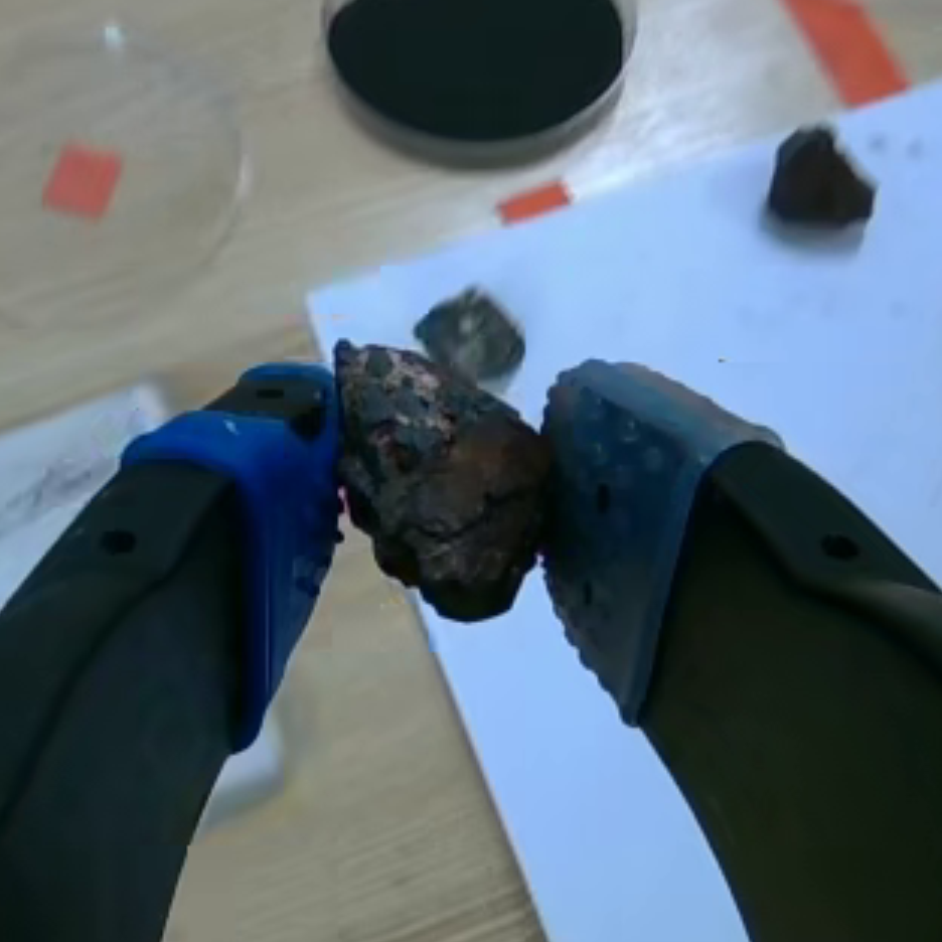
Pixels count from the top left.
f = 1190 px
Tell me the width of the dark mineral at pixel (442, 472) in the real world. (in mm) I'd estimate 23 millimetres.
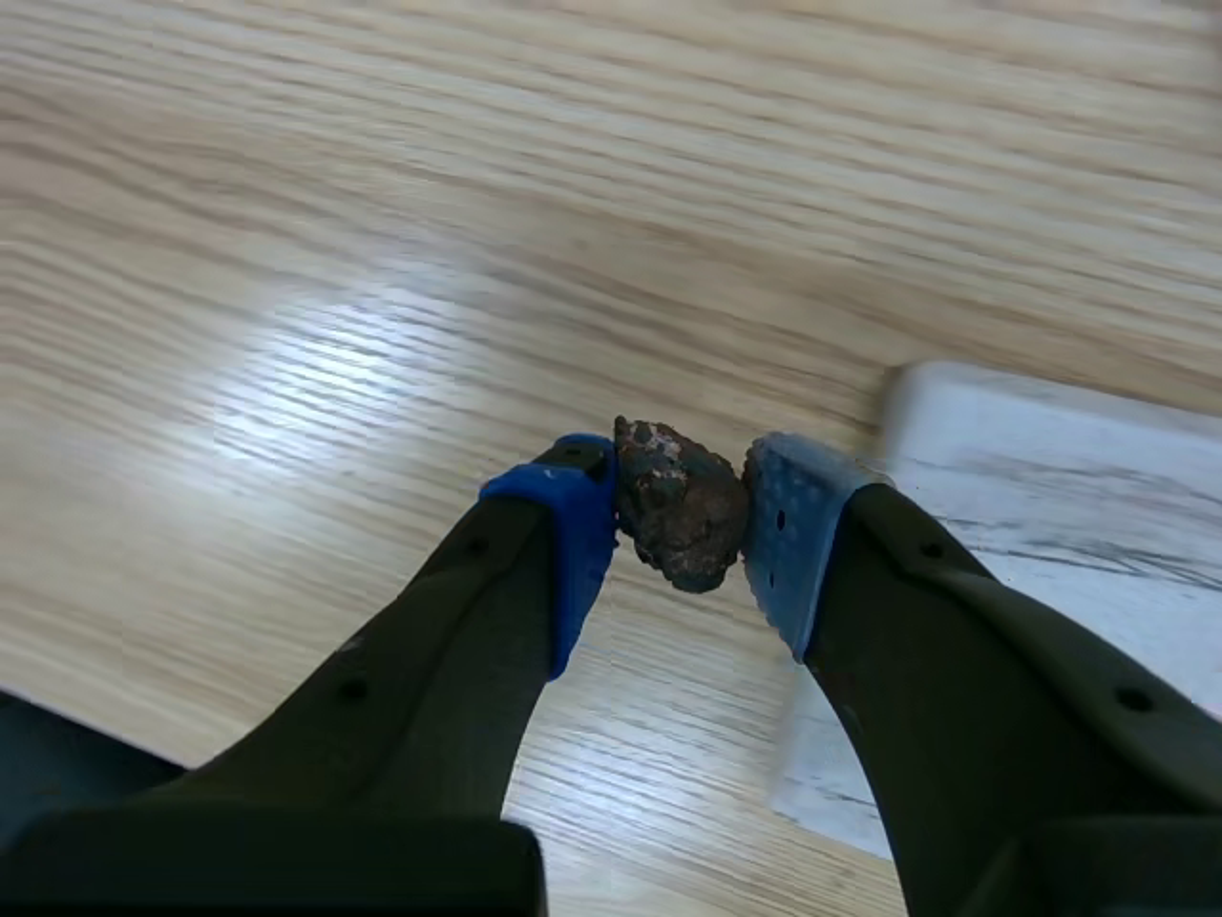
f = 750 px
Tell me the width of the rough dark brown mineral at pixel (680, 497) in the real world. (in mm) I'd estimate 23 millimetres.
